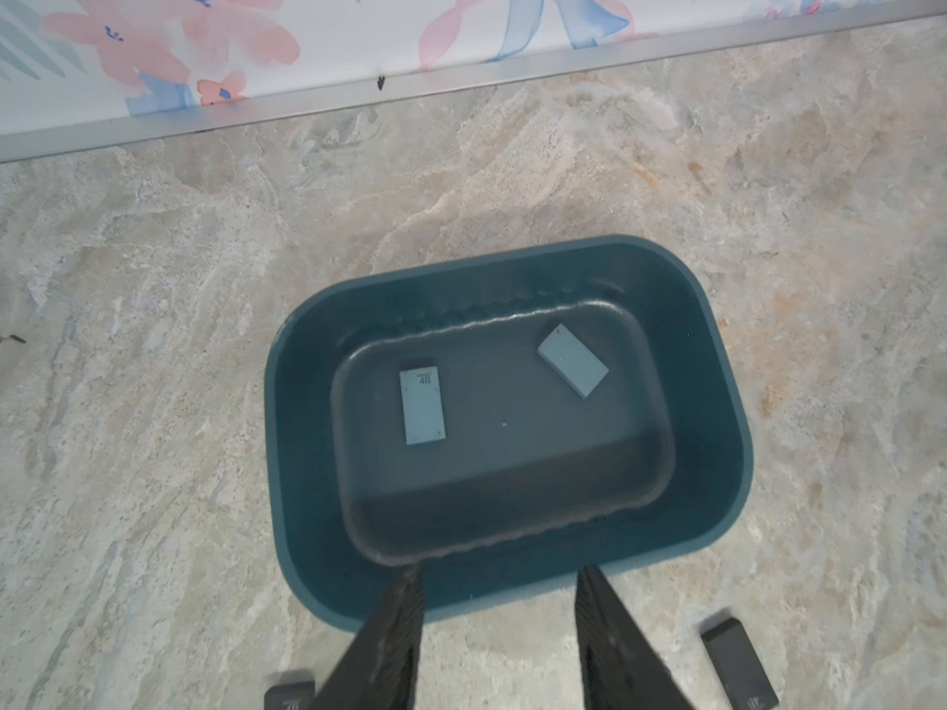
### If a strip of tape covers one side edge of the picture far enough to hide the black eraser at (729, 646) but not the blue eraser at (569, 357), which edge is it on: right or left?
right

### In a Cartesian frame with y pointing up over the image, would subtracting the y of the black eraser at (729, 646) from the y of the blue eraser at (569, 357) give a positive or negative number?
positive

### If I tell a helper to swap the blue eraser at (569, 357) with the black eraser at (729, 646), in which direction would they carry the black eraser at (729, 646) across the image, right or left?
left

